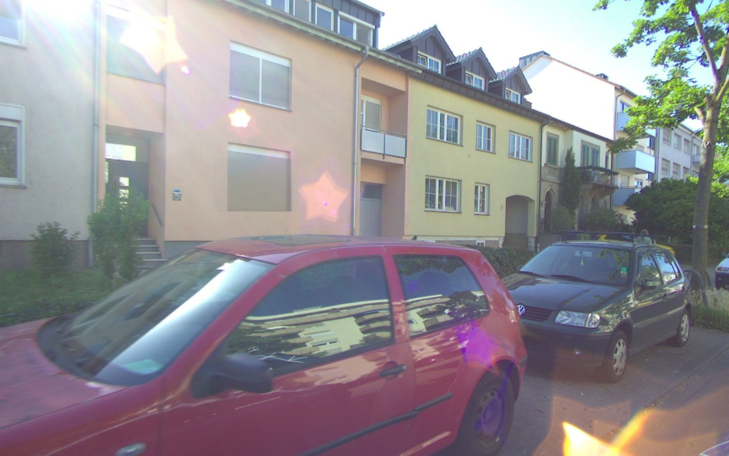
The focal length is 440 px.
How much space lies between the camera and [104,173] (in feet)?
41.9

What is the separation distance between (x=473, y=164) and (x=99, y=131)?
15723 mm

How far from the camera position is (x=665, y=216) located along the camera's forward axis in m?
25.7

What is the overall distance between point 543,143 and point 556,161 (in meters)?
1.88

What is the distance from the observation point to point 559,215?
81.1 feet

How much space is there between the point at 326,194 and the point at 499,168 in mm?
11076

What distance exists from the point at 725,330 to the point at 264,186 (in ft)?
39.8

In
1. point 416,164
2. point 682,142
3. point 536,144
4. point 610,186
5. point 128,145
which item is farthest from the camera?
point 682,142

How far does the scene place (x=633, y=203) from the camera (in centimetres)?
2854

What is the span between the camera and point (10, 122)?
10.2m

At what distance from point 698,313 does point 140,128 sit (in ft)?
43.8

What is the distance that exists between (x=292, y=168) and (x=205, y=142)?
2.97m

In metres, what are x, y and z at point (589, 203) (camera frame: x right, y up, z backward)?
(14.76, 1.54, -28.75)

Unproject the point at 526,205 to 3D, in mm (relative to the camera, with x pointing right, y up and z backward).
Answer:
(9714, 1276, -26328)

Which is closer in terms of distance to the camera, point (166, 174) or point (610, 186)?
point (166, 174)

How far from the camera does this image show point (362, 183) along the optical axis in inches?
815

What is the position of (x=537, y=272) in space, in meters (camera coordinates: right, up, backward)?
(2.20, -0.54, -5.56)

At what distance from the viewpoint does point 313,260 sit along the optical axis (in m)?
2.15

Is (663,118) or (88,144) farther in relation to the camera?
(88,144)

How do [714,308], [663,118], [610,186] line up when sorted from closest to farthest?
[714,308], [663,118], [610,186]

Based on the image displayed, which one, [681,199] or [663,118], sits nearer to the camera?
[663,118]

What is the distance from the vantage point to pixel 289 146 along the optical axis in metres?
14.7

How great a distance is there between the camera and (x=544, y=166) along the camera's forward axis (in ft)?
85.6
